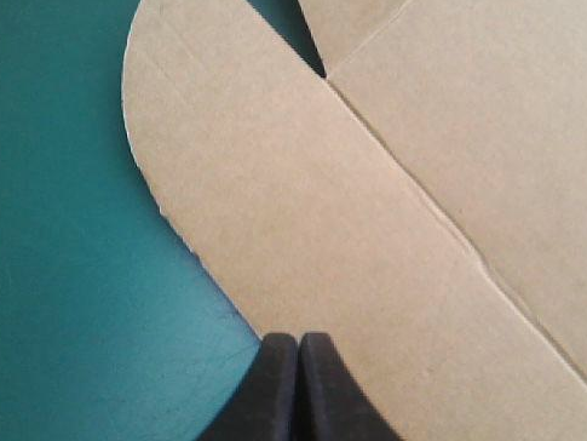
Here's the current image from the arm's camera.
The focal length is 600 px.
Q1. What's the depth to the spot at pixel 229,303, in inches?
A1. 10.9 in.

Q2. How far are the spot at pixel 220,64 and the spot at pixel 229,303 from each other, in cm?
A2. 11.0 cm.

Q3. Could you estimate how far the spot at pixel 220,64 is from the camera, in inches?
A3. 10.8 in.

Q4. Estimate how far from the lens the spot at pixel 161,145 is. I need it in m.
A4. 0.282 m.

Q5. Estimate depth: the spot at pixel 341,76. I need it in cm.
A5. 27.3 cm.

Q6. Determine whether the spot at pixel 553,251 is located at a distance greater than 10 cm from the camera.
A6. Yes.

